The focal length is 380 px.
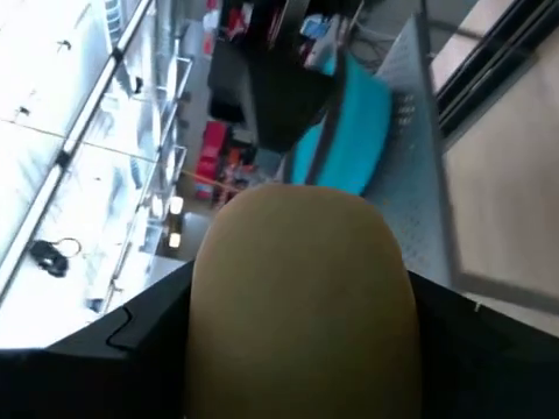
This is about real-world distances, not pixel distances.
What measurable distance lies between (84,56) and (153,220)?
2081 mm

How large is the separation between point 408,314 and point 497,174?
0.449m

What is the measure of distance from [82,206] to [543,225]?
4.954 meters

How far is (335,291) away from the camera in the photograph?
71mm

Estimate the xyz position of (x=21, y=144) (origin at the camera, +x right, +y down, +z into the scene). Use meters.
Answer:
(-2.440, -0.612, 3.393)

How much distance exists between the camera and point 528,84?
1.457 ft

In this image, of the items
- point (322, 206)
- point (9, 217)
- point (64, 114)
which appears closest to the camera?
point (322, 206)

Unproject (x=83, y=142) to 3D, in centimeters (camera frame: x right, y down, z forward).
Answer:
(-161.8, -55.2, 300.0)

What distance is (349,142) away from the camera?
0.360 metres

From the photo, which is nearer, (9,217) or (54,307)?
(9,217)

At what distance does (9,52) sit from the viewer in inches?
120.05

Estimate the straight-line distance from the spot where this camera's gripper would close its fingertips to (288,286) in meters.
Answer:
0.039

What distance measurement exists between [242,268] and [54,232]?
4957 mm

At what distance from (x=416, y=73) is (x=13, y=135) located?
390.1cm

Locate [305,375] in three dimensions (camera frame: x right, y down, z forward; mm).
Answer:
(5, 30, 67)

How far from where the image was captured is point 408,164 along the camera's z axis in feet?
1.128

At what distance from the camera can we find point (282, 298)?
7.1 cm

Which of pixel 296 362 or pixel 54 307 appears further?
pixel 54 307

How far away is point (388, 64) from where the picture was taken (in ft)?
1.463

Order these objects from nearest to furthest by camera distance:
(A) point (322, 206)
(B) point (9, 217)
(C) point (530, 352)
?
(C) point (530, 352) → (A) point (322, 206) → (B) point (9, 217)

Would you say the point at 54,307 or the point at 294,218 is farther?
the point at 54,307

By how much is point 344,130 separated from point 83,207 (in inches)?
191.56

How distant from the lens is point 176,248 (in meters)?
4.776

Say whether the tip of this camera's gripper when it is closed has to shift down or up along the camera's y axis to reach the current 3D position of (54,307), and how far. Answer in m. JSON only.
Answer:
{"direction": "down", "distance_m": 1.136}

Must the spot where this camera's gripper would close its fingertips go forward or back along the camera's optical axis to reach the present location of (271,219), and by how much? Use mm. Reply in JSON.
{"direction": "back", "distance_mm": 32}

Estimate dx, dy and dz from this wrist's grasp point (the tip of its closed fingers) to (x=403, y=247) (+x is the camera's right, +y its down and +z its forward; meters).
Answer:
(0.099, 0.011, 0.209)

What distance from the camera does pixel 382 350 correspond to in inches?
2.77
